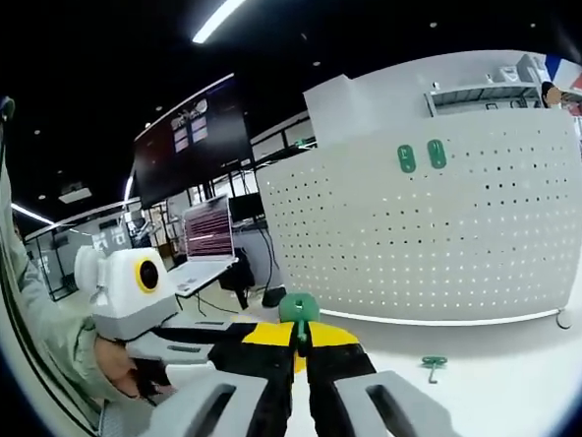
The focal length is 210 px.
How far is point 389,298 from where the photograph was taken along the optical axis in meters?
0.35

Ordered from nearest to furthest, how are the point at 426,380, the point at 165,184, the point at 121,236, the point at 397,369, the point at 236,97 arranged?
the point at 426,380 < the point at 397,369 < the point at 236,97 < the point at 165,184 < the point at 121,236

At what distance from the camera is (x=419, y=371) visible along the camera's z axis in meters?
0.21

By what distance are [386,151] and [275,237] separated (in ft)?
1.08

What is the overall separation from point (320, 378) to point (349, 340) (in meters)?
0.03

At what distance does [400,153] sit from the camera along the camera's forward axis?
28.5cm

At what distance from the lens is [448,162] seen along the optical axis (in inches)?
9.39

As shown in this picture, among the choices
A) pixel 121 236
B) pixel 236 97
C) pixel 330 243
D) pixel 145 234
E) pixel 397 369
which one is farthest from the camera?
pixel 121 236

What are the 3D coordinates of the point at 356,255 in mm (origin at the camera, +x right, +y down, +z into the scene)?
(125, 70, 382)

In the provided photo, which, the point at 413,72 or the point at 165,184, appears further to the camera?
the point at 413,72

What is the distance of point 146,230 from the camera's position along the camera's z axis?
11.415 feet

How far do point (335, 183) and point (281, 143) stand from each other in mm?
4214

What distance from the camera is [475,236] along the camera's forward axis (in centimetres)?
23.1

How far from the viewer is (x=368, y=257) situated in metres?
0.37

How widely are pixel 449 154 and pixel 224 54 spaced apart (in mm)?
2475

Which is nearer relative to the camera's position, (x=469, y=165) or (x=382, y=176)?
(x=469, y=165)

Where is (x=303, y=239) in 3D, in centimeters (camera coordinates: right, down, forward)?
(2.7, 4.7, 45.8)

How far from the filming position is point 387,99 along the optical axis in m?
2.26

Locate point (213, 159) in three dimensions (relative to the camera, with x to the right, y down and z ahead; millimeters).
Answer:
(-258, -196, 645)

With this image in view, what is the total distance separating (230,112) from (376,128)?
2466 mm

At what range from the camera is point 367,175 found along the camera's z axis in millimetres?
332

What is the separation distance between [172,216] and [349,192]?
457.2cm

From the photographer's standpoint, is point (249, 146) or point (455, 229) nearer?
point (455, 229)
